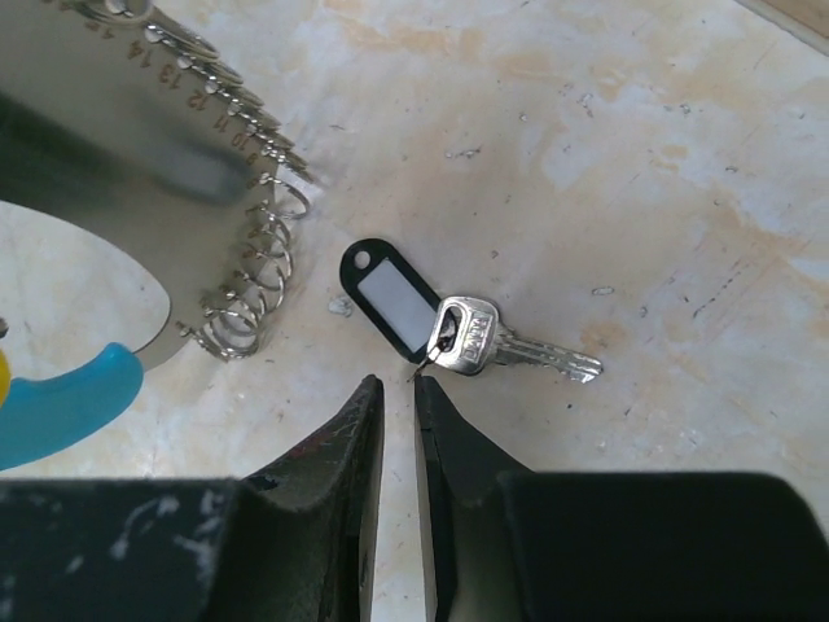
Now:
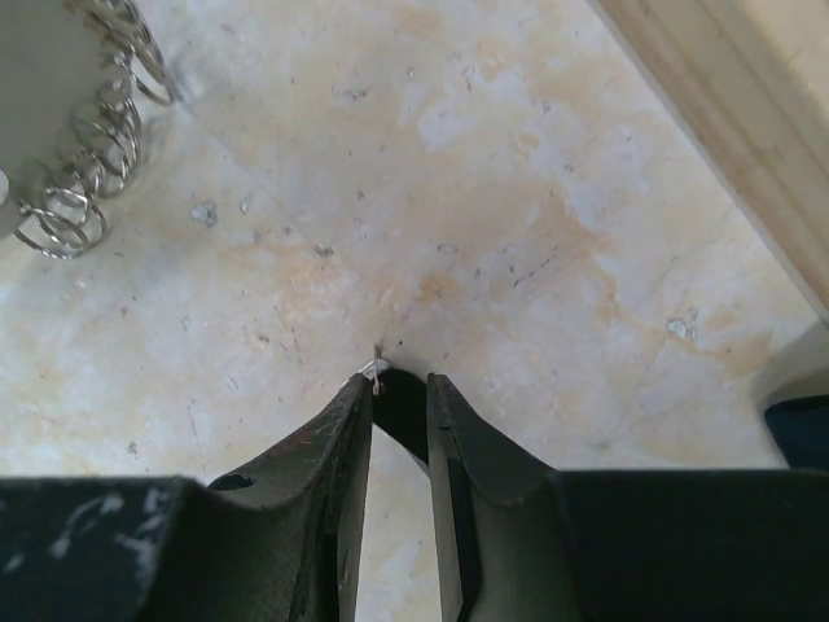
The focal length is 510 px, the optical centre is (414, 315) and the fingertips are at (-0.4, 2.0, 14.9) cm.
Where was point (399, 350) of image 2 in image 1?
[569, 415]
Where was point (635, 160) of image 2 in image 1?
[818, 138]
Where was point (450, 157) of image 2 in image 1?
[584, 191]
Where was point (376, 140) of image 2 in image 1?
[499, 193]
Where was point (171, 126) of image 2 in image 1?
[301, 229]
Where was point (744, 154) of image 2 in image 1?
out of view
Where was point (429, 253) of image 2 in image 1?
[583, 300]
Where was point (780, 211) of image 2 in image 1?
out of view
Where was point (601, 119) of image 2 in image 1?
[759, 105]
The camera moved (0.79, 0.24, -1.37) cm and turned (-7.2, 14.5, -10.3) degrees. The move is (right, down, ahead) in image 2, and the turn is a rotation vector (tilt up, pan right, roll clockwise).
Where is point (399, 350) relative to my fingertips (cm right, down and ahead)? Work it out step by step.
Same point in image 1: (569, 415)
Lens distortion: small
Corrected for the turn = (569, 415) rotated by (7.2, -14.5, 10.3) degrees = (421, 360)
Disparity in x = 421 - 399 = 22 px
Pixels from centre = 421 - 414 = 7 px
Depth = (focal length * move right - pixels from centre * move ahead) / disparity = (510 * 0.79 - 7 * (-1.37)) / 22 = (402.9 - (-9.59)) / 22 = 412.49 / 22 = 18.7 cm
Right of the camera = (x - centre x) * depth / focal length = (399 - 414) * 18.7 / 510 = -0.6 cm
Down from the camera = (y - centre y) * depth / focal length = (350 - 315) * 18.7 / 510 = 1.3 cm
From the fingertips = (right, down, depth) - fingertips = (-0.6, 1.3, 18.7) - (-0.4, 2.0, 14.9) = (-0.2, -0.7, 3.8) cm
Is that point where the fingertips would close? no
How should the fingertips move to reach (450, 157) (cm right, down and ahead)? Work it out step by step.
Same point in image 1: (584, 191)
Lens distortion: small
Corrected for the turn = (584, 191) rotated by (7.2, -14.5, 10.3) degrees = (477, 151)
Disparity in x = 477 - 450 = 27 px
Pixels from centre = 477 - 414 = 63 px
Depth = (focal length * move right - pixels from centre * move ahead) / disparity = (510 * 0.79 - 63 * (-1.37)) / 27 = (402.9 - (-86.31)) / 27 = 489.21 / 27 = 18.1 cm
Right of the camera = (x - centre x) * depth / focal length = (450 - 414) * 18.1 / 510 = 1.3 cm
Down from the camera = (y - centre y) * depth / focal length = (157 - 315) * 18.1 / 510 = -5.6 cm
From the fingertips = (right, down, depth) - fingertips = (1.3, -5.6, 18.1) - (-0.4, 2.0, 14.9) = (1.7, -7.6, 3.2) cm
Is that point where the fingertips would close? no
